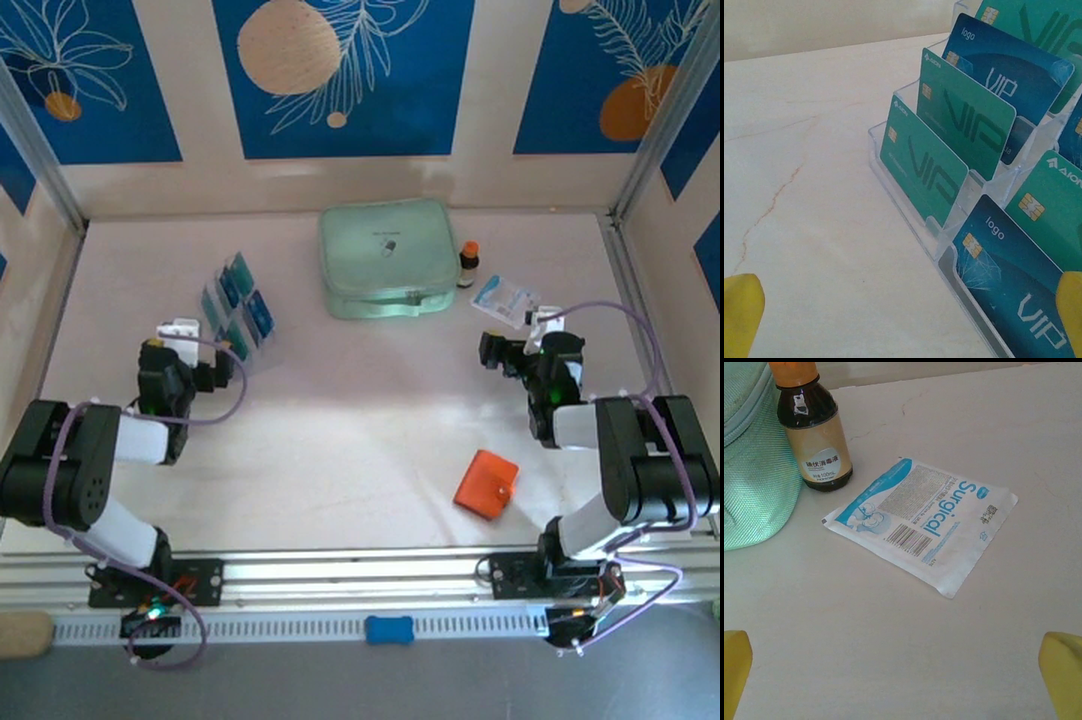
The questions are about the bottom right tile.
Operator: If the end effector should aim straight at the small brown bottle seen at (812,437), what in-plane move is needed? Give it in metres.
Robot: Roughly 0.059 m left and 0.045 m up.
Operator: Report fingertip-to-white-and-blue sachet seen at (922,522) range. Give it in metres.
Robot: Something like 0.123 m.
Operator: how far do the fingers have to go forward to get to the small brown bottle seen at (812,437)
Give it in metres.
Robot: Close to 0.148 m.
